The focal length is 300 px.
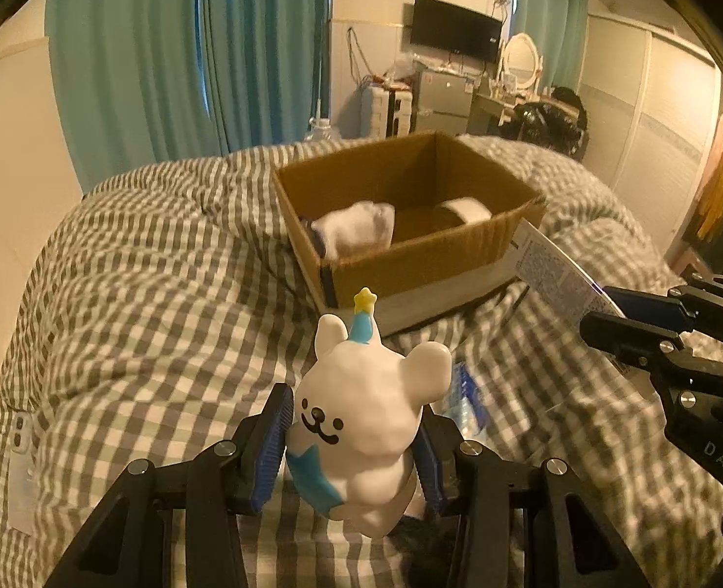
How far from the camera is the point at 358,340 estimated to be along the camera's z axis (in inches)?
3.83

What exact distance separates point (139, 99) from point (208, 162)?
93.9 centimetres

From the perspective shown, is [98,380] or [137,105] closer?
[98,380]

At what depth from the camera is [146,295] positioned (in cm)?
19.6

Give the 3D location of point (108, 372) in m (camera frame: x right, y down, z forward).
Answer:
(-0.163, 0.048, 0.137)

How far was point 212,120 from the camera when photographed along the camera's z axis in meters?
1.77

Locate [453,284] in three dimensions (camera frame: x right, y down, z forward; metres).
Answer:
(0.076, -0.009, 0.239)

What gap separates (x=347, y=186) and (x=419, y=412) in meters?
0.31

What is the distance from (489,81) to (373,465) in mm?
2650

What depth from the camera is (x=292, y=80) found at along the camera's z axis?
1753 mm

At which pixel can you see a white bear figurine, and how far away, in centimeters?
(367, 415), 8.0 centimeters

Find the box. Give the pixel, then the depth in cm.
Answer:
(406,254), 19.6 cm

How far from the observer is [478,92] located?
6.007 ft

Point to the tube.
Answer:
(553,269)

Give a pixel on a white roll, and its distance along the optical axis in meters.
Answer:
(465,207), 0.267 meters

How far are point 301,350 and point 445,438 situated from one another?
0.18m

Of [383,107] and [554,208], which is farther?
[383,107]

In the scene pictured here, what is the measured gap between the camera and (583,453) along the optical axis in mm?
134

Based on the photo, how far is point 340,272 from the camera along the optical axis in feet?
0.61

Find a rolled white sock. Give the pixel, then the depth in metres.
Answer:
(352,224), 0.272 metres

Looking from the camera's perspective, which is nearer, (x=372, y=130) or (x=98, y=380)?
(x=98, y=380)

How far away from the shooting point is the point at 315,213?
0.35 metres
